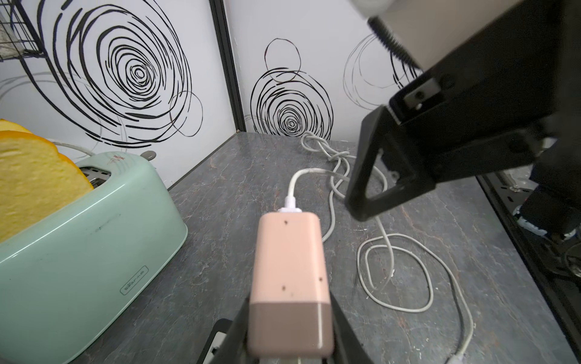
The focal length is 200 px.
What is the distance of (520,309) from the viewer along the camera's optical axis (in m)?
0.263

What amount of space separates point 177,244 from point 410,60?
1.267ft

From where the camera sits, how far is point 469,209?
1.304ft

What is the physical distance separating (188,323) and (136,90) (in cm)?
45.7

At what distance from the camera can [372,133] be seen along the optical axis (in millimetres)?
133

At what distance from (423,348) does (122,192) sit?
1.336 feet

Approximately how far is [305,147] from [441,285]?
415 millimetres

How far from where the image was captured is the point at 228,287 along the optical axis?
0.311 m

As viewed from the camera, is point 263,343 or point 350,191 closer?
point 263,343

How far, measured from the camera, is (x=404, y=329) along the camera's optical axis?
255 millimetres

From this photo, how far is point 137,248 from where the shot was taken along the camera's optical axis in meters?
0.281

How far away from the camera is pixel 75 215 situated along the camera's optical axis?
0.716 ft

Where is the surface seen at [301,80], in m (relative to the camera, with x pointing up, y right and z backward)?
(0.313, 0.039, -0.661)

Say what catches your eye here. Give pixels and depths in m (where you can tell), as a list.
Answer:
- pink charger plug (291, 268): 0.071 m
- white cable (291, 186)

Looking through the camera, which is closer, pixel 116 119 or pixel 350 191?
pixel 350 191

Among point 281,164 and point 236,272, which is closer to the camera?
point 236,272

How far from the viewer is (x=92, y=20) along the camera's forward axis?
1.191ft

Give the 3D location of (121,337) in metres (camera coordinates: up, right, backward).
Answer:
(-0.191, -0.222, -0.270)
